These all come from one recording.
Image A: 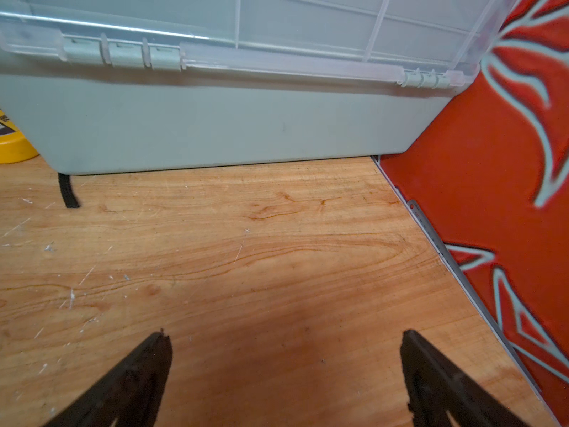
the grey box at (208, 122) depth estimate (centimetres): 20
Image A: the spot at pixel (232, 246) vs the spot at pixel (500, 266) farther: spot at pixel (500, 266)
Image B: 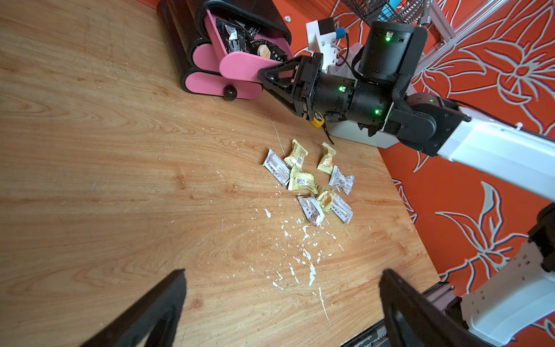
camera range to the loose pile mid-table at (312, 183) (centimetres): 46
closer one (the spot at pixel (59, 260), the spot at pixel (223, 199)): spot at pixel (59, 260)
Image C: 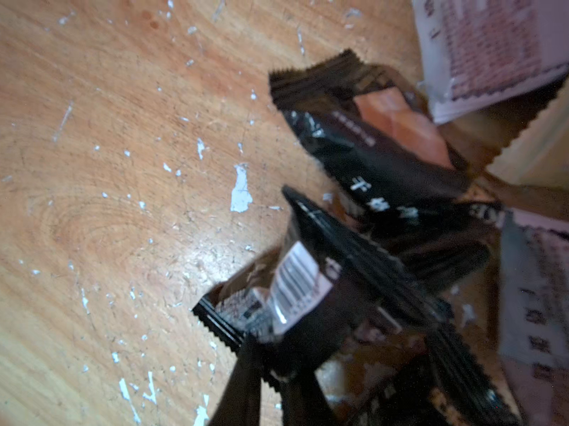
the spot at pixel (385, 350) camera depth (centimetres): 10
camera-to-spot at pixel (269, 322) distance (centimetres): 7
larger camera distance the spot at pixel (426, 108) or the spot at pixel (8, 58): spot at pixel (8, 58)
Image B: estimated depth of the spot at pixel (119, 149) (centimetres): 28
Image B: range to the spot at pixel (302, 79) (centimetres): 29
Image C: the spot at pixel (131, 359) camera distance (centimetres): 12
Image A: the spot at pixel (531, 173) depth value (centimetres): 21
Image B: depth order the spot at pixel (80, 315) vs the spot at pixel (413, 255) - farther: spot at pixel (413, 255)
